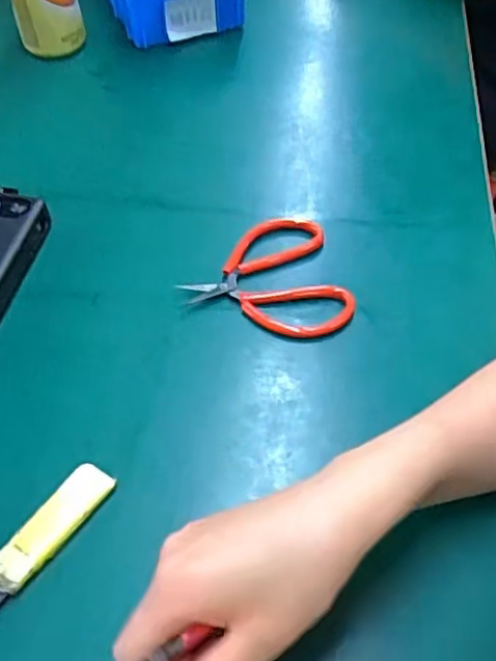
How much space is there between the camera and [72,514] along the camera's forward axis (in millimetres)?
385

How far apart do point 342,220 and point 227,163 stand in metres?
0.125

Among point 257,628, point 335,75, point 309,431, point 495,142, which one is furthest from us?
point 495,142

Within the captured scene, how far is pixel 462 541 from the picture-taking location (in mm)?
358

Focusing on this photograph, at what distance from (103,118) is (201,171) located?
0.124m

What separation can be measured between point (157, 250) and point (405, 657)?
0.331 meters

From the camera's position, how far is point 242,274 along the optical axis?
500mm

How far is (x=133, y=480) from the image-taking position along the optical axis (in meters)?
0.403

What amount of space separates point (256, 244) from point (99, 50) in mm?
339

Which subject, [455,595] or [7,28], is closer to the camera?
[455,595]

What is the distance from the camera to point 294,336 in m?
0.468

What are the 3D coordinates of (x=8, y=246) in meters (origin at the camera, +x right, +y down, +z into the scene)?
(-0.177, -0.062, 0.502)

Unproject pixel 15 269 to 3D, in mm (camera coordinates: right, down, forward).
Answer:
(-172, -45, 500)

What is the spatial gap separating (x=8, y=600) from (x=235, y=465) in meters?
0.143

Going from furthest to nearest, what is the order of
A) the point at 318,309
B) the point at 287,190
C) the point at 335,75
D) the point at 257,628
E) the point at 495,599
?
the point at 335,75, the point at 287,190, the point at 318,309, the point at 495,599, the point at 257,628

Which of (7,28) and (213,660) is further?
(7,28)

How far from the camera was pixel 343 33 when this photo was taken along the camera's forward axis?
760 millimetres

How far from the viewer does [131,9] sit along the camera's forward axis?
0.689 metres

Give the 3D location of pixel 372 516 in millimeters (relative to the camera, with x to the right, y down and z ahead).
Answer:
(57, 84, 299)

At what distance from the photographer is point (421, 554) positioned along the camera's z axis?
357mm

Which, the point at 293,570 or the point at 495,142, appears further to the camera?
the point at 495,142

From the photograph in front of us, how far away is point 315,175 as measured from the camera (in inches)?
22.48

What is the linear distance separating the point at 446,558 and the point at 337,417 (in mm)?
111
